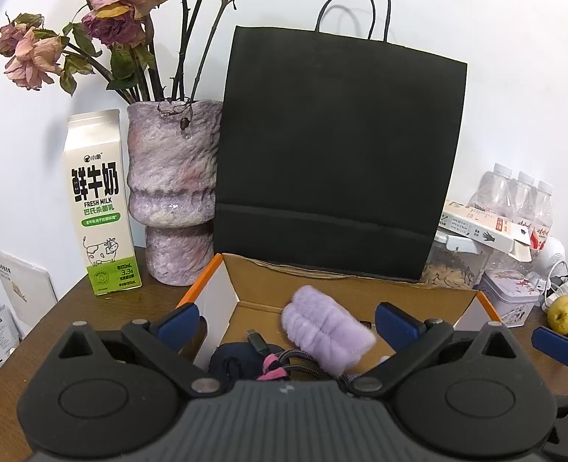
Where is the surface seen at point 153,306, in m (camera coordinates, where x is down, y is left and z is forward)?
(0.095, 0.166, 0.313)

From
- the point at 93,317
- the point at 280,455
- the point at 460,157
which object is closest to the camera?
the point at 280,455

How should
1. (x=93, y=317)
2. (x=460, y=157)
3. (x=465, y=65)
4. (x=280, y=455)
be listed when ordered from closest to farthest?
(x=280, y=455)
(x=465, y=65)
(x=93, y=317)
(x=460, y=157)

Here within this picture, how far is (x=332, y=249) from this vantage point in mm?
306

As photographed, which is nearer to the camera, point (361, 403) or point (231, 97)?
point (361, 403)

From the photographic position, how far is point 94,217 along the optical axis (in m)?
0.273

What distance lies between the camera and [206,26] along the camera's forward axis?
0.313 m

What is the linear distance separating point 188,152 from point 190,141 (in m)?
0.012

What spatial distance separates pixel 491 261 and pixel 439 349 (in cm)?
40.0

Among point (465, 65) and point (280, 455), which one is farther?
point (465, 65)

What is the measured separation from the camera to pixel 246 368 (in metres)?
0.202

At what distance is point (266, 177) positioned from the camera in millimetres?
286

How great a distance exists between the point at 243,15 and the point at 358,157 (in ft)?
0.896

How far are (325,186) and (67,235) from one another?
580 millimetres

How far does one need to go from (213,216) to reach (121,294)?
0.577ft

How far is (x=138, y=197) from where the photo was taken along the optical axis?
29.5 cm

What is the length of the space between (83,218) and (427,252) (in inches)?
16.12

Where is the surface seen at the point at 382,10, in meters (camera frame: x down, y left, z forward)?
(-0.317, -0.140, 0.282)

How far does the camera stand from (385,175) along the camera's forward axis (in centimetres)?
26.9

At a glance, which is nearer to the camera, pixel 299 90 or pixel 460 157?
pixel 299 90

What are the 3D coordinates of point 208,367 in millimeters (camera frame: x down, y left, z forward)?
(131, 74, 237)

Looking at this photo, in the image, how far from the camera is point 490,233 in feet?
0.863

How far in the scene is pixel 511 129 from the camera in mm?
318
